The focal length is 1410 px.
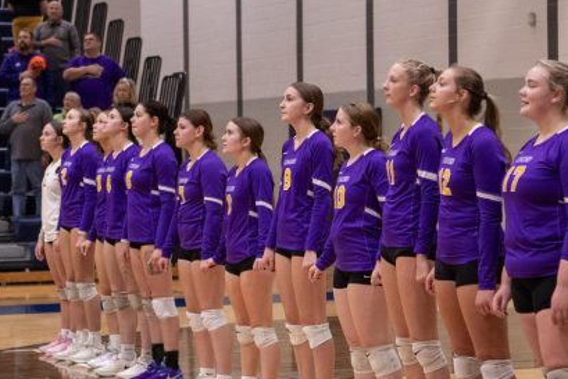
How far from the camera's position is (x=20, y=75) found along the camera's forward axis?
1693 centimetres

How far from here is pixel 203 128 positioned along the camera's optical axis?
844cm

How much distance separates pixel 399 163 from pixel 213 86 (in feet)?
55.0

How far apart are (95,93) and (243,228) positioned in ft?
30.6

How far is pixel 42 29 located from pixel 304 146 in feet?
36.5

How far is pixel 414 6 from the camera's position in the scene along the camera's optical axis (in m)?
17.9

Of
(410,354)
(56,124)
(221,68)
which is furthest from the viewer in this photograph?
(221,68)

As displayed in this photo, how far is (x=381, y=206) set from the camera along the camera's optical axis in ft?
22.4

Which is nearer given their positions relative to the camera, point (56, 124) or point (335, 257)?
point (335, 257)

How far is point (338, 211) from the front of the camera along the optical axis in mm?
6925

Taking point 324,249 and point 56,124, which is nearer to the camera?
point 324,249

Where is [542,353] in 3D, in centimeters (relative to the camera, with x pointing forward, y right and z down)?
(527, 97, 61)

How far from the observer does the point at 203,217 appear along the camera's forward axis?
8.47 metres

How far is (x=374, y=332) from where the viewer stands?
6.72m

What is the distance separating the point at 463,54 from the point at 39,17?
5.98m

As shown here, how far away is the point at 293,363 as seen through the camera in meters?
9.69

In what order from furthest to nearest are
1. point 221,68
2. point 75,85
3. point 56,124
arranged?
point 221,68 → point 75,85 → point 56,124

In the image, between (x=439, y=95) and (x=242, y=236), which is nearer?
(x=439, y=95)

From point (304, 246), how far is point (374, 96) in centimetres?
1159

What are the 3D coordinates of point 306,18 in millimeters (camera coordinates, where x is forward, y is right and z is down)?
(20513, 324, -2490)

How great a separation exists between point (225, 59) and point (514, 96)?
752cm

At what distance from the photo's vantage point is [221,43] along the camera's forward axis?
22780 millimetres

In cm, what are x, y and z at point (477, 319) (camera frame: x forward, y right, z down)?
(570, 78, 53)
